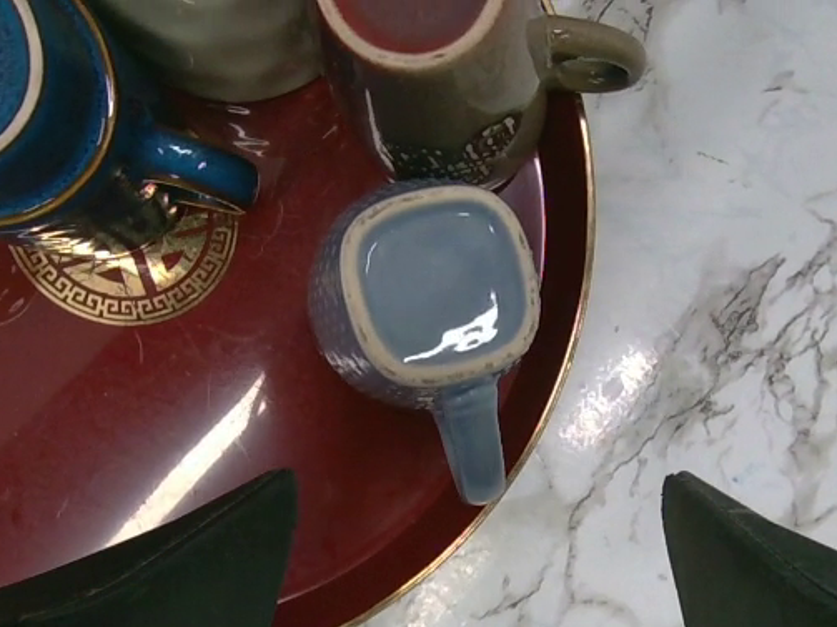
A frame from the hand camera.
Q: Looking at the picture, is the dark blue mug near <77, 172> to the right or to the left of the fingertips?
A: left
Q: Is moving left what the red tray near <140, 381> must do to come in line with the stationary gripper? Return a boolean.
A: false
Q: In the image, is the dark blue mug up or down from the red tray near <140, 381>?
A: up
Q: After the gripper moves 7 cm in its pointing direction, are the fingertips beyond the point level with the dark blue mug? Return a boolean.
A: true
